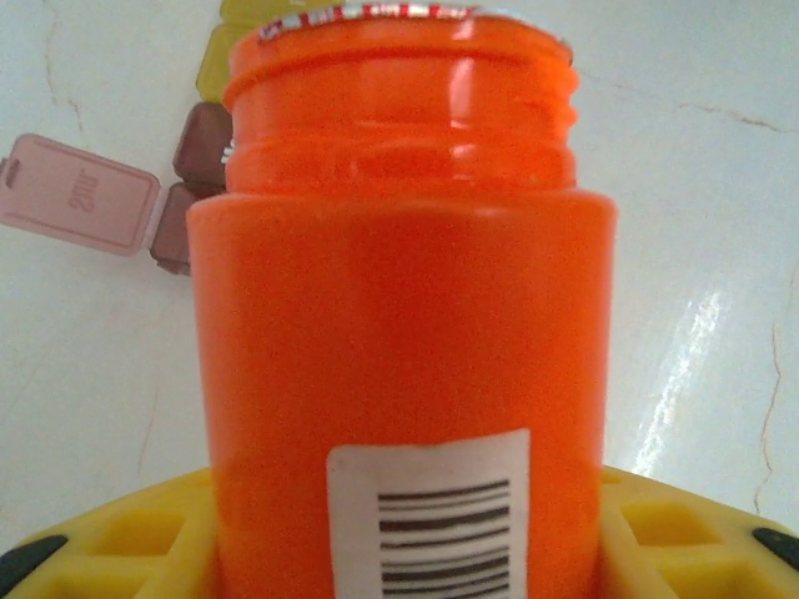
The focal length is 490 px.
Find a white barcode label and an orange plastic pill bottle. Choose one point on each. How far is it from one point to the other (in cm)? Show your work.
White barcode label: pixel (431, 521), depth ≈ 5.3 cm
Orange plastic pill bottle: pixel (401, 261), depth ≈ 5.0 cm
Offset across the image ≈ 2.8 cm
Depth offset = 5.3 - 5.0 = 0.3 cm
Total distance = √(offset across the image² + depth offset²) = √(2.8² + 0.3²) = 2.8 cm
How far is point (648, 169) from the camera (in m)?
0.178
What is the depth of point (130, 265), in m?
0.171
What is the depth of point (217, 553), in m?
0.064
